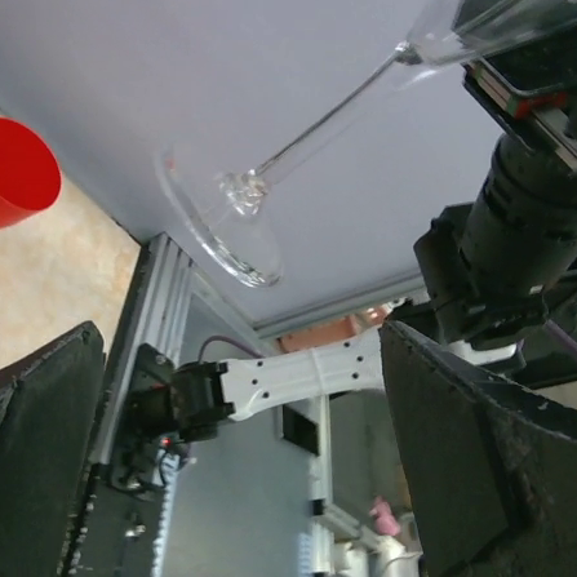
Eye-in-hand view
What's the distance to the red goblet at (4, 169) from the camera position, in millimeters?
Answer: 448 millimetres.
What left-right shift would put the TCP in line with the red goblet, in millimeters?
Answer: Left: 213 millimetres.
